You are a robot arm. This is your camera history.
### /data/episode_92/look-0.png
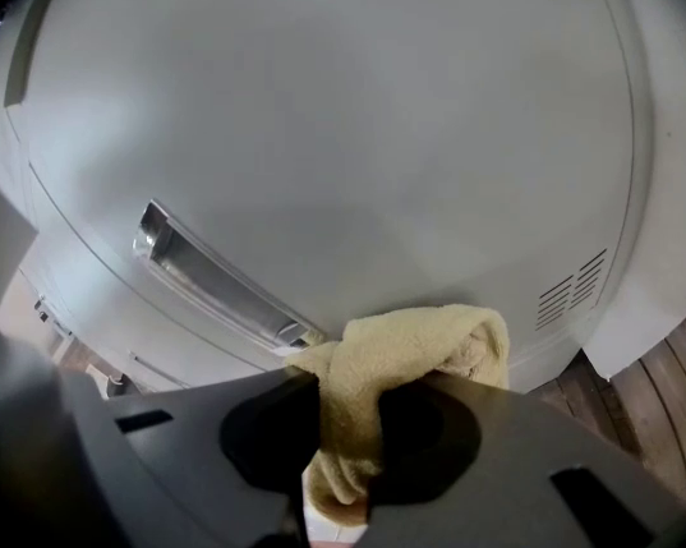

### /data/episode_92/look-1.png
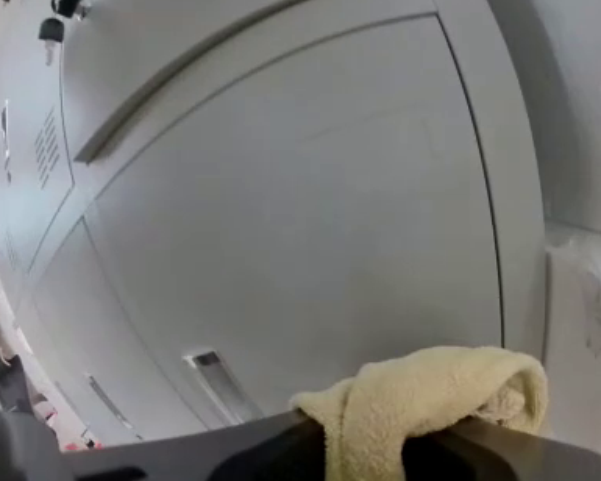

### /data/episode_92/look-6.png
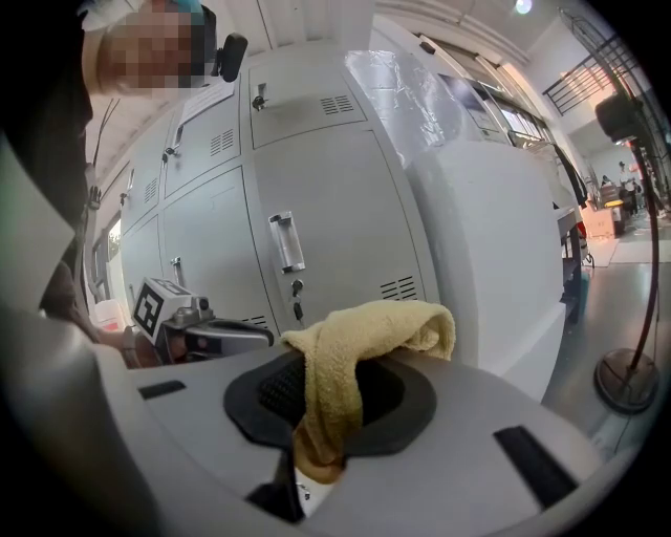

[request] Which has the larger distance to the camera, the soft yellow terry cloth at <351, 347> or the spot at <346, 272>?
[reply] spot at <346, 272>
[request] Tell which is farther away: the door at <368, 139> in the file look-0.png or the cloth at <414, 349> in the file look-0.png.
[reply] cloth
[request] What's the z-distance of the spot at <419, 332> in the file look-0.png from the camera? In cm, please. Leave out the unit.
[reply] 7.6
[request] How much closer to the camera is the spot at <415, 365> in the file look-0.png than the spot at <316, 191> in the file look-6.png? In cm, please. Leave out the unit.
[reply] 20.2
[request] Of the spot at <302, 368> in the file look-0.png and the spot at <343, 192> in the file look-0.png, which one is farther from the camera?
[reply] spot at <302, 368> in the file look-0.png
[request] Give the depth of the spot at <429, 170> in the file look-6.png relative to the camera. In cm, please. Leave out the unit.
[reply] 24.4
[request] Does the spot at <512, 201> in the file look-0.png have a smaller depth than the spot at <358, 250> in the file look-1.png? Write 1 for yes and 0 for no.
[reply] 1
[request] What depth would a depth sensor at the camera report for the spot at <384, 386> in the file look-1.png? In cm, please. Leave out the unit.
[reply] 6.5
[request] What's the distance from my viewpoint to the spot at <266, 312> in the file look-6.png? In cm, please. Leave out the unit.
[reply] 28.4
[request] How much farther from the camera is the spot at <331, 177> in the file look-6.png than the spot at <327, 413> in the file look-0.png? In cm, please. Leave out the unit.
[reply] 19.5
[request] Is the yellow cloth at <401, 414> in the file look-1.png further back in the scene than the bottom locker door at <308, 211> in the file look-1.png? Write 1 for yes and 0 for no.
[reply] 0
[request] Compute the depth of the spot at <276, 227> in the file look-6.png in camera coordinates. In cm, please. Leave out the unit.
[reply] 26.7
